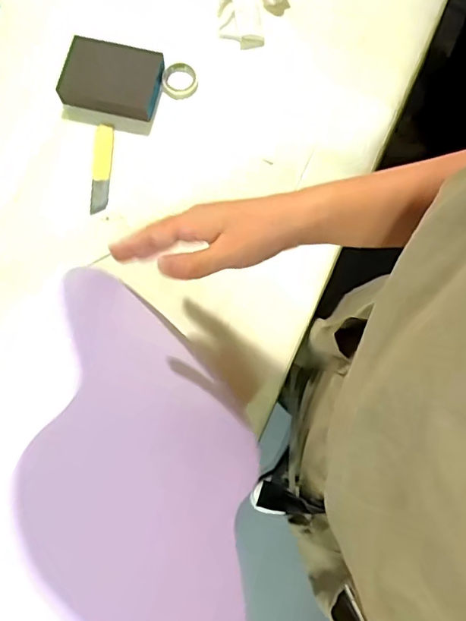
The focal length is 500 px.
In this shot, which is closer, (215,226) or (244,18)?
(215,226)

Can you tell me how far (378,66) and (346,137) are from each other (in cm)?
9.0

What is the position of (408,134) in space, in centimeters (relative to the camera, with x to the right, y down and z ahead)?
(45.4, -45.4, 128.2)

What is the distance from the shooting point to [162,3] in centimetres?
57.0

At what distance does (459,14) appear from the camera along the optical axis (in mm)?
1325

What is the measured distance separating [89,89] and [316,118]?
247mm

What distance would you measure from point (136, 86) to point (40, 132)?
0.383ft

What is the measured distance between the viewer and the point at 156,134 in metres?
0.54

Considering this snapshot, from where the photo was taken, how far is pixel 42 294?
0.49 m

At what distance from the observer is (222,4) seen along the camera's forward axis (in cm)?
56.3

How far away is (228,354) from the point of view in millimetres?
488

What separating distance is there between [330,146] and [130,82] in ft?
0.74

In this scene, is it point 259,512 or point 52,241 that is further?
point 259,512

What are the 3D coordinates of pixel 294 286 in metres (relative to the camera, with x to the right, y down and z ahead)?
(0.062, -0.024, 0.500)

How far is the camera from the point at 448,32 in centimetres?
135.2

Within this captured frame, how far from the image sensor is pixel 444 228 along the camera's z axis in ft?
0.83

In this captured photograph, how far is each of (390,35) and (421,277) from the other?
1.534 ft

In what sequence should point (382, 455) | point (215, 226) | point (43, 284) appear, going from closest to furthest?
1. point (382, 455)
2. point (215, 226)
3. point (43, 284)

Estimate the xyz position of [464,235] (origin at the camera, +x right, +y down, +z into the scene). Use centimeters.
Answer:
(11.1, -3.6, 23.9)

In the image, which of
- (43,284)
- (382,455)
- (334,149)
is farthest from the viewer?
(334,149)

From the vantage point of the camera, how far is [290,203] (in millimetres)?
348

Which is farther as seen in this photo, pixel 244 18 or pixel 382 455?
pixel 244 18

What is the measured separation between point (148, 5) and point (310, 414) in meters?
0.49
